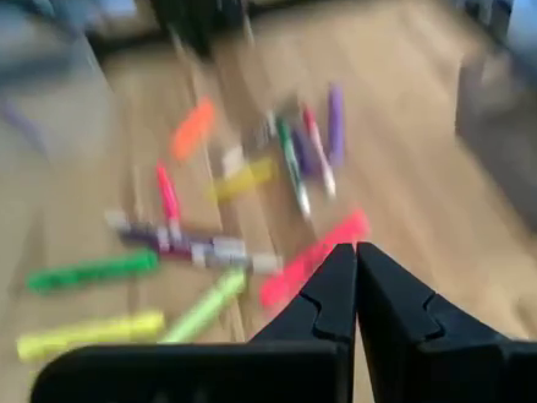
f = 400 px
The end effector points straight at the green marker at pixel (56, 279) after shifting 10.2 in to the left and 6.0 in down.
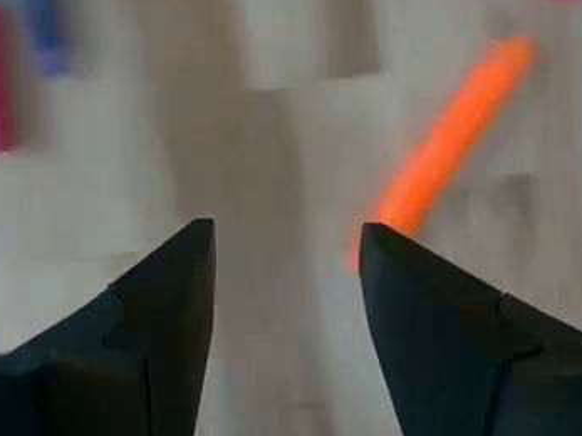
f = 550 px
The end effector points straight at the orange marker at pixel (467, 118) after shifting 2.3 in to the right and 0.3 in up.
